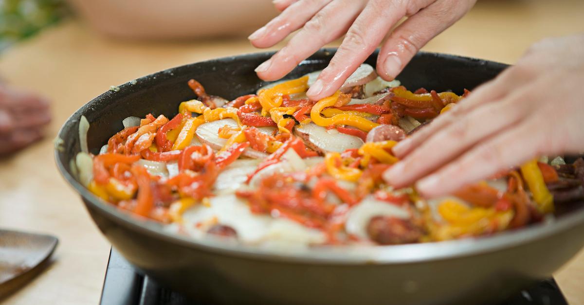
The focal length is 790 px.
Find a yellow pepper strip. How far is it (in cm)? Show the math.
Location: (339, 116)
Edges: (312, 107), (376, 125)
Size in the image = sqrt((376 - 312)^2 + (125 - 107)^2) = 66 px
Physical size: about 4.3 cm
Distance from the camera = focal length * physical size / size in the image = 790 * 4.3 / 66 = 51.5 cm
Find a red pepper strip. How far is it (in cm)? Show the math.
Location: (365, 109)
Edges: (335, 107), (390, 110)
Size in the image = sqrt((390 - 335)^2 + (110 - 107)^2) = 55 px
Physical size: about 3.6 cm
Distance from the camera = focal length * physical size / size in the image = 790 * 3.6 / 55 = 51.7 cm
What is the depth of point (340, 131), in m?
0.501
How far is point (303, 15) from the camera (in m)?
0.563
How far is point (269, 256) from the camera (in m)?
0.345
